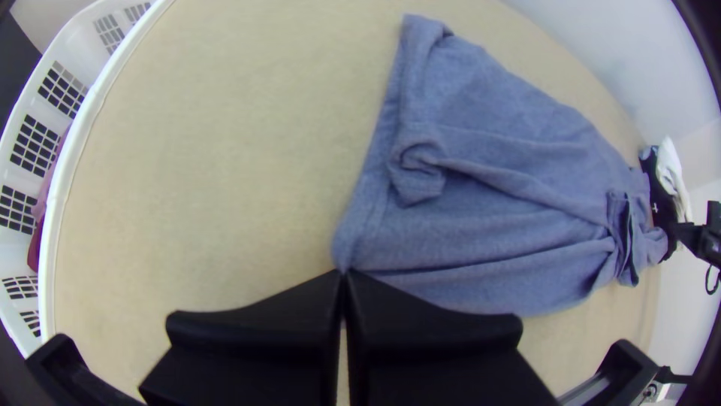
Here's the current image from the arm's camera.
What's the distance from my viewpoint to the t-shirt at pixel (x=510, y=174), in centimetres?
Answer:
15.7 centimetres
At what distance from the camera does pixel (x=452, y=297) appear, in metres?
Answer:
0.146 metres
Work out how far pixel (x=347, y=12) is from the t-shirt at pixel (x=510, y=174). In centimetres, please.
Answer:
21.0 centimetres
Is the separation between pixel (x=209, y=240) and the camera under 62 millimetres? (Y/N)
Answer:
N
